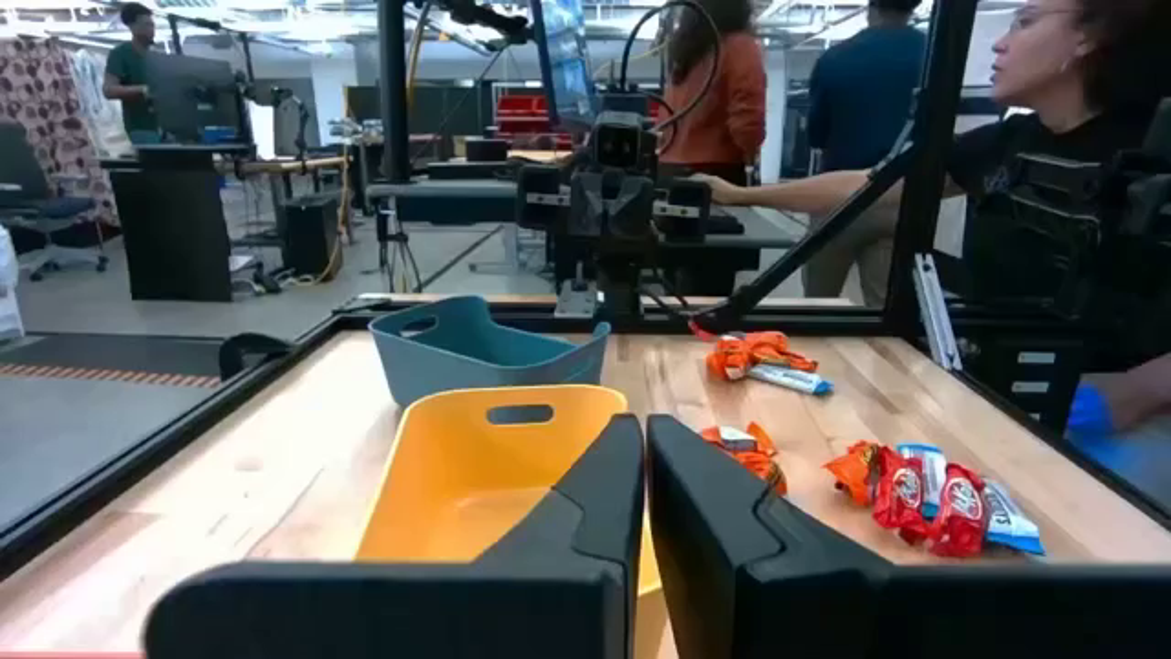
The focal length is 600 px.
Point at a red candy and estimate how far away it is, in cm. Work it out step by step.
Pixel: (961, 522)
Opposite edges: (940, 508), (986, 519)
Apparent size = sqrt((986 - 940)**2 + (519 - 508)**2) = 47 px
Actual size ~ 2.8 cm
Depth = focal length * actual size / apparent size = 600 * 2.8 / 47 = 35.7 cm
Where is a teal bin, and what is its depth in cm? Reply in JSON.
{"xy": [445, 363], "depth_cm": 48.2}
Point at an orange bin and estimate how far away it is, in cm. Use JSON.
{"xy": [478, 465], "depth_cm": 41.3}
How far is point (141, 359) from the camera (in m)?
2.945
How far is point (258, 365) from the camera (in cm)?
61.0
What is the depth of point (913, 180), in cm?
69.4
